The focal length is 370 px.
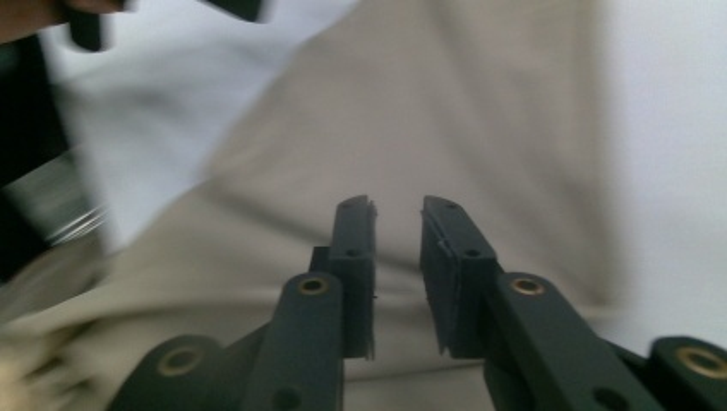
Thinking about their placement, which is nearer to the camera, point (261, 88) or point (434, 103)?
point (434, 103)

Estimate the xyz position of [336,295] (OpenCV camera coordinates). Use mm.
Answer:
(-5, 16, 67)

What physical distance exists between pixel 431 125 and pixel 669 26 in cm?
14.3

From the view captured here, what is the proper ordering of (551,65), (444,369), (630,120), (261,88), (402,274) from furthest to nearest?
(261,88) > (551,65) > (630,120) > (402,274) > (444,369)

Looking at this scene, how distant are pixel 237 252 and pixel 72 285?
27.0cm

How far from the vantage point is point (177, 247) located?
0.175m

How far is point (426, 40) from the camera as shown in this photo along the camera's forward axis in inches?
9.37

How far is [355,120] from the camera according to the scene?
20.6 cm

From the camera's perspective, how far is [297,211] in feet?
0.574

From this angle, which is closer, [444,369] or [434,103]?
[444,369]

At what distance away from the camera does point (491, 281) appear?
0.074 metres

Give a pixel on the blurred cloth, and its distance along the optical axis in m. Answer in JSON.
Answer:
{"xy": [446, 110], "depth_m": 0.196}

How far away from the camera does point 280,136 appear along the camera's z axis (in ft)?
0.691

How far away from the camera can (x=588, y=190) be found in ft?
0.501

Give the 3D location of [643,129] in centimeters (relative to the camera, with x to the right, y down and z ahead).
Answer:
(12.6, -3.5, 16.5)

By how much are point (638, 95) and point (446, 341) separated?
0.173 meters

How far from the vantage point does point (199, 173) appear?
0.672 ft

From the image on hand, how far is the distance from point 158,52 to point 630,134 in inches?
12.92
